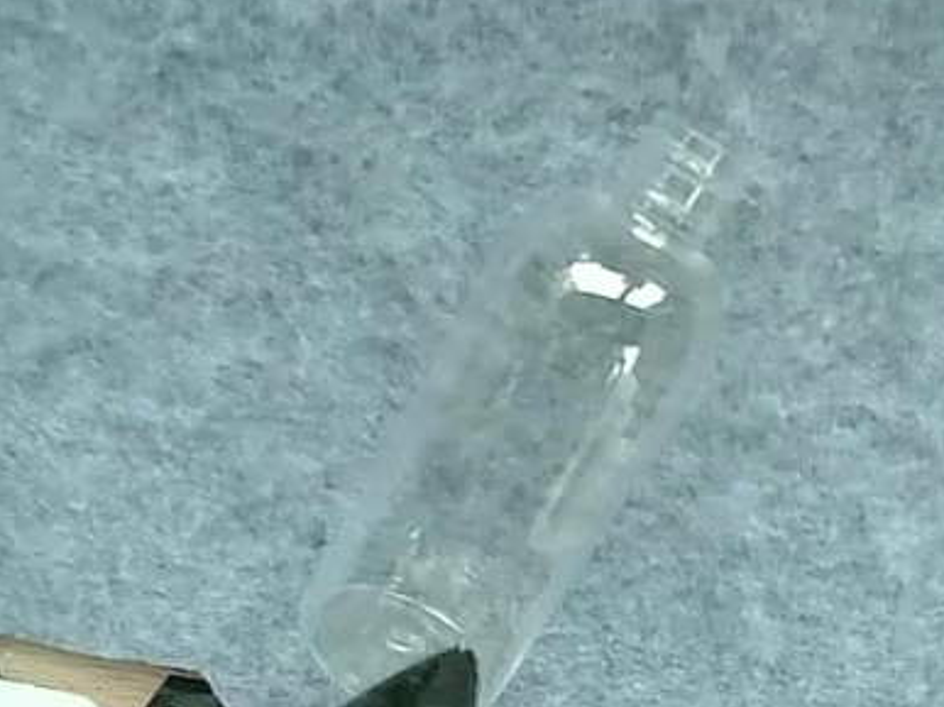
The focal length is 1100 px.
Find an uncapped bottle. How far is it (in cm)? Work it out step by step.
Position in the image: (539, 436)
Edge pixels: (436, 360), (635, 476)
Size in pixels = sqrt((635 - 436)^2 + (476 - 360)^2) = 230 px
True size ≈ 4.5 cm
Distance from the camera = focal length * true size / size in pixels = 1100 * 4.5 / 230 = 21.5 cm
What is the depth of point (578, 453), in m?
0.22
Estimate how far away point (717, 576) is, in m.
0.23
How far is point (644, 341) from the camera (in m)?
0.21
